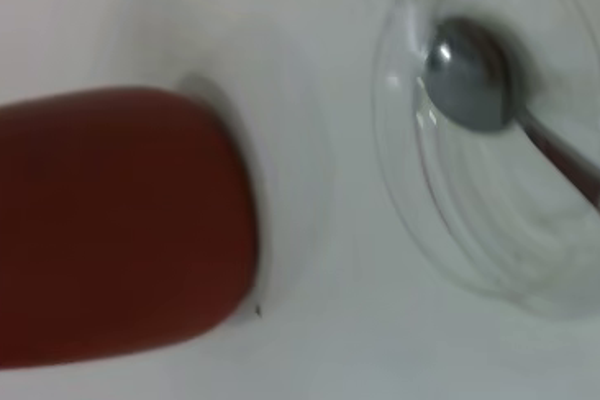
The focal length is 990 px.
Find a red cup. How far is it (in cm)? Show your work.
Location: (92, 212)
Opposite edges: (70, 94), (115, 352)
Size in the image = sqrt((115 - 70)**2 + (352 - 94)**2) = 262 px
Actual size ~ 8.6 cm
Depth = focal length * actual size / size in the image = 990 * 8.6 / 262 = 32.5 cm
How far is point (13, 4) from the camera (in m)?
0.51
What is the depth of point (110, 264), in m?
0.30
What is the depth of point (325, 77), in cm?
29.0
